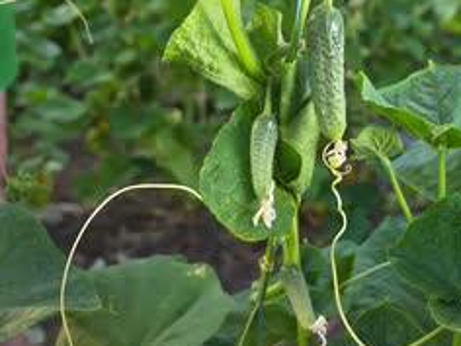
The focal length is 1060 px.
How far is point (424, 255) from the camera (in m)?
0.675
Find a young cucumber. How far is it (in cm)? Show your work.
Position in the image: (327, 71)
Edge pixels: (325, 6), (333, 139)
Apparent span = sqrt((333 - 325)^2 + (139 - 6)^2) = 133 px
True span ≈ 7.5 cm
Depth = focal length * true span / apparent span = 1060 * 7.5 / 133 = 59.8 cm
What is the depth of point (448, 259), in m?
0.670
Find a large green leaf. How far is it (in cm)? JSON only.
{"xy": [458, 106], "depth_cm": 74.2}
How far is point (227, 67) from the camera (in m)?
0.622
